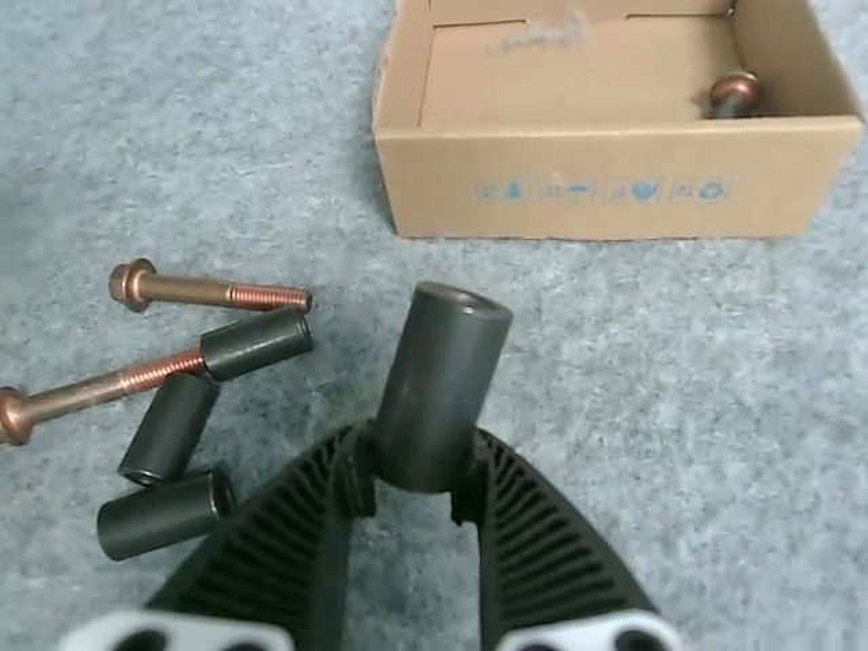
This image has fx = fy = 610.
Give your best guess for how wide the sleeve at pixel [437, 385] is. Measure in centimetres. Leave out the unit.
1.8
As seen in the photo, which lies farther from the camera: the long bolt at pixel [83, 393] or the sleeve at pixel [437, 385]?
long bolt
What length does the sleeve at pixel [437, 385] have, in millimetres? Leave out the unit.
38
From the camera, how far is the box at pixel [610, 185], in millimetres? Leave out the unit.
211
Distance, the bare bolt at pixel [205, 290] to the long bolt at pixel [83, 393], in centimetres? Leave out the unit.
5.3
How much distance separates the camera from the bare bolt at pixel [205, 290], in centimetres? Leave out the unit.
22.6
